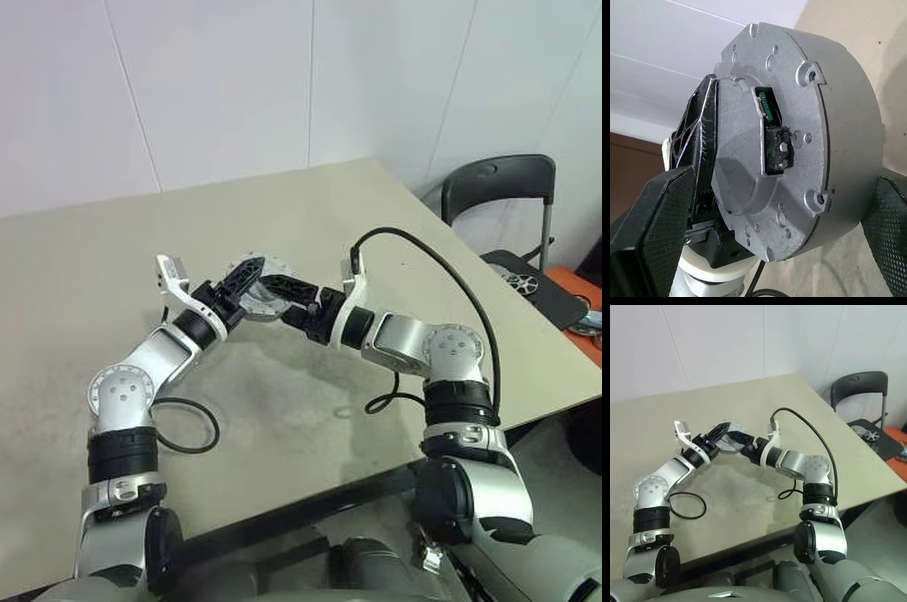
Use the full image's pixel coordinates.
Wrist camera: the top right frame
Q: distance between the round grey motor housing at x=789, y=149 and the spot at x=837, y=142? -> 1.6 centimeters.
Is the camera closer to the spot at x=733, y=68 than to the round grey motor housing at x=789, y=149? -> No.
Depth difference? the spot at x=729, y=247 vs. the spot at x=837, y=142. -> 6.3 centimeters.
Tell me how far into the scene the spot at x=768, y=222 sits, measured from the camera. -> 9.4 centimeters.
